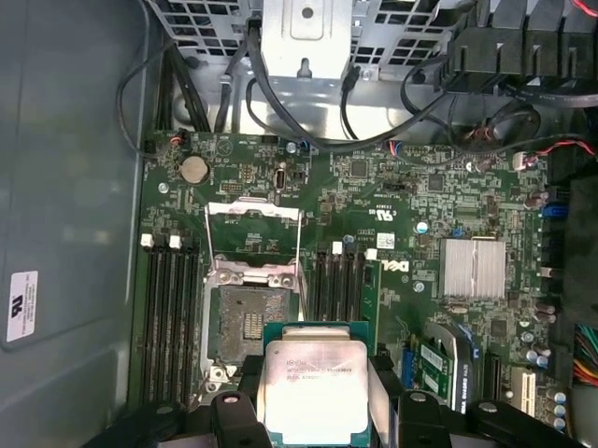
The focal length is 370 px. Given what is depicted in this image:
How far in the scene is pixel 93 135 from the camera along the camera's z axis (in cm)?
21.5

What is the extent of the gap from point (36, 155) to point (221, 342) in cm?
17.0

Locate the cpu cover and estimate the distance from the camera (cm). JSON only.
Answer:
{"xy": [252, 210], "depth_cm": 27.3}

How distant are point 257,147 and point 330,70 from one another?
0.10 metres

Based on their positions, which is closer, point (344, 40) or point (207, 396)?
point (344, 40)

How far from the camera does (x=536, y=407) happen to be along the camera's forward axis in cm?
26.8

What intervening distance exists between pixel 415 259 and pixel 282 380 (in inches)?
6.30

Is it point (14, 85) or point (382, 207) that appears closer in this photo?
point (14, 85)

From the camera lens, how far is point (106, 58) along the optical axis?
22.3 centimetres

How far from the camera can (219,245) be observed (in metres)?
0.28

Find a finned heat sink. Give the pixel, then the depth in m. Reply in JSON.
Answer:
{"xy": [475, 268], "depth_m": 0.265}

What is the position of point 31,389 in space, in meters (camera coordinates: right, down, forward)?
(-0.128, 0.078, 0.176)

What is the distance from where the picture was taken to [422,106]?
0.969ft

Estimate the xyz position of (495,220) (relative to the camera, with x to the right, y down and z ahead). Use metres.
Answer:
(0.148, -0.006, 0.275)

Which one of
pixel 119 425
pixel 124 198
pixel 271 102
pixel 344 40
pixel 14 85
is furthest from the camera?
pixel 124 198

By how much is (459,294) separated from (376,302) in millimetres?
68

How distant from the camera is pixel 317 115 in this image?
295 millimetres

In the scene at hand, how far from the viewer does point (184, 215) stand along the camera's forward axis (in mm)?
278

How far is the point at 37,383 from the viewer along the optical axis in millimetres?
180
